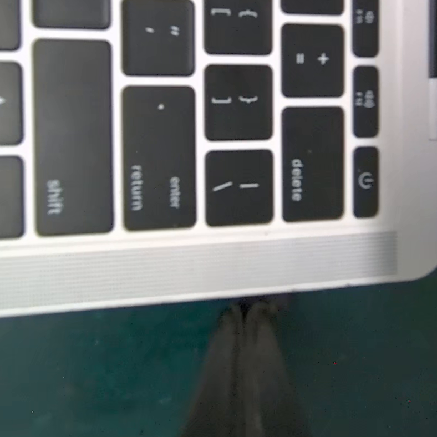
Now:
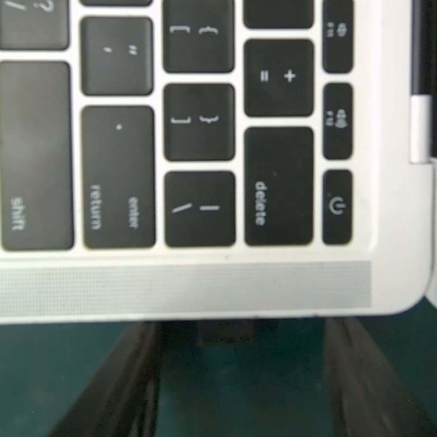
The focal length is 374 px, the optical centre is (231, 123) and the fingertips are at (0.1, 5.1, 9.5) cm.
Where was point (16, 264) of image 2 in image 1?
[52, 250]
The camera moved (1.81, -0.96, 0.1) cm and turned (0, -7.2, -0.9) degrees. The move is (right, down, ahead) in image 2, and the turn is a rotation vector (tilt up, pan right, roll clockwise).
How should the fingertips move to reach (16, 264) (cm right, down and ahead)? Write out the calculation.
In image 1: (52, 250)
Lens distortion: small
Without the rotation = (52, 250) rotated by (0, 7.2, 0.9) degrees = (105, 241)
Shift in x = 105 - 16 = 89 px
Pixels from centre = 105 - 231 = -126 px
Depth = (focal length * move right - pixels from centre * move ahead) / shift = (374 * 1.81 - (-126) * 0.1) / 89 = (676.94 - (-12.6)) / 89 = 689.54 / 89 = 7.7 cm
Right of the camera ≈ -4.5 cm
Down from the camera ≈ 2.7 cm
Offset = (right, down, depth) - fingertips = (-4.5, 2.7, 7.7) - (0.1, 5.1, 9.5) = (-4.6, -2.4, -1.8) cm
If I closed now, would that point be between the fingertips? no
